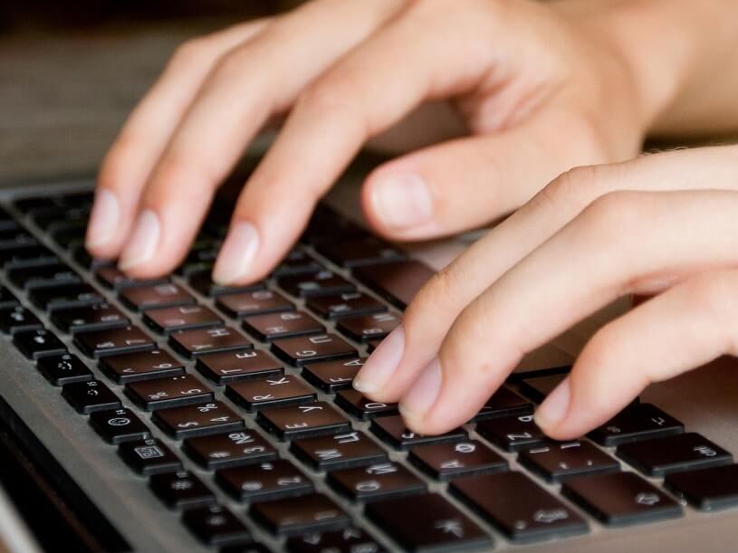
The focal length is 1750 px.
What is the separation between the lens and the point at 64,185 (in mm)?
810

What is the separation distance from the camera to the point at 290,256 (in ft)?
2.32

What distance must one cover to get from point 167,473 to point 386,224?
0.76 ft

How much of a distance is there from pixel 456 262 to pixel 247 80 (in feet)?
0.73

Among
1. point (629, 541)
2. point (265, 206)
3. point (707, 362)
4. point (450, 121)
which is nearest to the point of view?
point (629, 541)

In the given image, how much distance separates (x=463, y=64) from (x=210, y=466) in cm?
31

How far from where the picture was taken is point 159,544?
43cm

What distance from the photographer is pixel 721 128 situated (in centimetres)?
92

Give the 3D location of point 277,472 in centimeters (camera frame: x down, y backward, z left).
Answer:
(5, -47, 2)

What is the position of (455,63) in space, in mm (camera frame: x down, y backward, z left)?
(-91, -745, -37)

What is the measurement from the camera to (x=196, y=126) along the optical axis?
717 millimetres

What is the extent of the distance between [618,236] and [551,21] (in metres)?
0.28

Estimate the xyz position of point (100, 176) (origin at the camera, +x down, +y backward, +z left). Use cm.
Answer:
(-4, -74, 11)

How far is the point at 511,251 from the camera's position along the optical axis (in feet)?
1.77

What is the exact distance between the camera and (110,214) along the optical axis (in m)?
0.71

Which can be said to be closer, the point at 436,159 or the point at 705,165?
the point at 705,165

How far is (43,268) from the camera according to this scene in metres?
0.69

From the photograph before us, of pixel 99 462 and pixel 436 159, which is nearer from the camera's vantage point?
pixel 99 462

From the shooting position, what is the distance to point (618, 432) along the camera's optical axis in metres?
0.49

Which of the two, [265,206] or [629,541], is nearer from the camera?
[629,541]

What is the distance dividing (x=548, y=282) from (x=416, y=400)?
5 centimetres

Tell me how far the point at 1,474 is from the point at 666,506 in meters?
0.19

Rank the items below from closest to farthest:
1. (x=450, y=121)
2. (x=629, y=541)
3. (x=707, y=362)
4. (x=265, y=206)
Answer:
1. (x=629, y=541)
2. (x=707, y=362)
3. (x=265, y=206)
4. (x=450, y=121)
